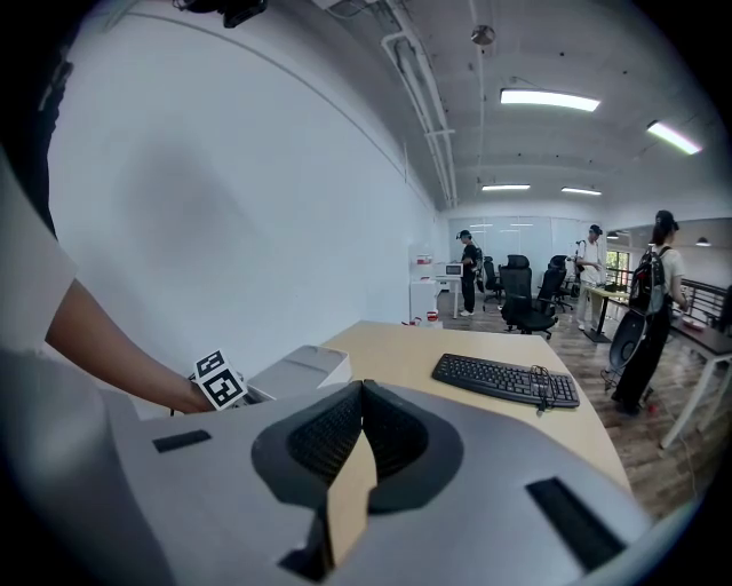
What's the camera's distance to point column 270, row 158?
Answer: Around 496 millimetres.
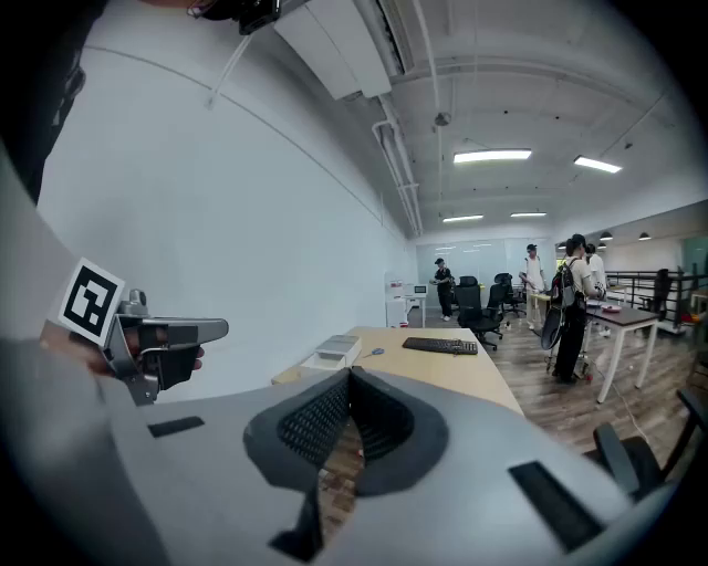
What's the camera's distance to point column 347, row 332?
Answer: Around 1393 millimetres.
